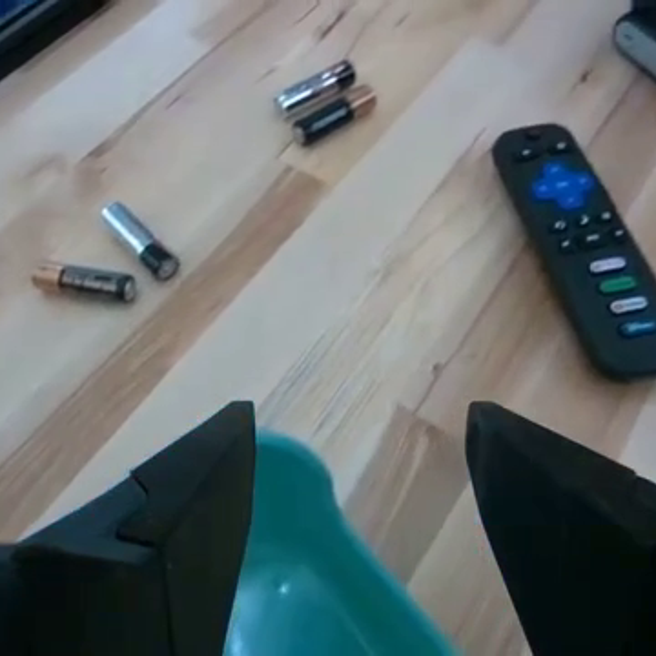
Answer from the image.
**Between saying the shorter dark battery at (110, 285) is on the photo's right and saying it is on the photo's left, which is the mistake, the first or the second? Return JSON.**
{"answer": "the first"}

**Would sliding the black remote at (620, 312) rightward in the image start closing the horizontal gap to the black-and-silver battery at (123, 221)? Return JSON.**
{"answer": "no"}

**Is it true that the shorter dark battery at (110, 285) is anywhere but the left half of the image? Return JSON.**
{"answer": "no"}

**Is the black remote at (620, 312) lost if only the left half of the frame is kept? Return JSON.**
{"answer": "yes"}

